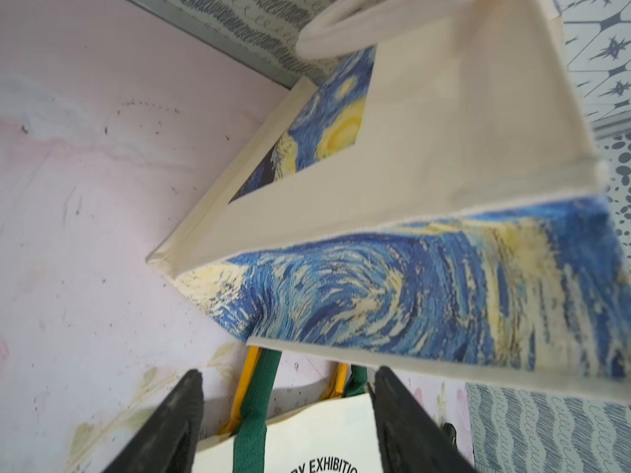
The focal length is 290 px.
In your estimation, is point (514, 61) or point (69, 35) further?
point (69, 35)

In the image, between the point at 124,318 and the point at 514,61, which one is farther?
the point at 124,318

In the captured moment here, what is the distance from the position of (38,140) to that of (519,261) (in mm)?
341

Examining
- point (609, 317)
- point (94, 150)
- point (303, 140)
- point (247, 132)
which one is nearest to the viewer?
point (609, 317)

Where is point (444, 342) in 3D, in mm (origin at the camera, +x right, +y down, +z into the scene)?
(78, 61, 189)

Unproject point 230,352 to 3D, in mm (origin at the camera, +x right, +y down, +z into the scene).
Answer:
(-94, 117, 309)

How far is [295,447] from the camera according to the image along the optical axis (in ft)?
1.078

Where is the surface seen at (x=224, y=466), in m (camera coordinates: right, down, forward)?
(-0.083, 0.193, 0.259)

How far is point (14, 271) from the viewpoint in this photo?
193mm

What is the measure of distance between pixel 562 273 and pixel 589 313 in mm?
19

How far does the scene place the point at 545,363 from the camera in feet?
0.520

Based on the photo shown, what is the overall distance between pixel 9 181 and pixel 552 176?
1.044ft

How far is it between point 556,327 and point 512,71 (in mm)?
115

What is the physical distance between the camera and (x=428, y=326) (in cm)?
19.6

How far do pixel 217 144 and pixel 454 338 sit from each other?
289 millimetres

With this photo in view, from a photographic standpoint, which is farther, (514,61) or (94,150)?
(94,150)

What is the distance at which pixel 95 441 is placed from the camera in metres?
0.219

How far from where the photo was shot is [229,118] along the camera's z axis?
33.8 cm

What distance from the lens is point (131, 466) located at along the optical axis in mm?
58

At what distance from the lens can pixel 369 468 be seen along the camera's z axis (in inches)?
16.01

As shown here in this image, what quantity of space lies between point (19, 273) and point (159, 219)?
0.108 metres

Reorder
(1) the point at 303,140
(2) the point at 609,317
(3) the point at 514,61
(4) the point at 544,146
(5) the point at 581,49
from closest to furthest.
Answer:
(4) the point at 544,146 → (3) the point at 514,61 → (2) the point at 609,317 → (1) the point at 303,140 → (5) the point at 581,49

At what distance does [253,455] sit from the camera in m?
0.283
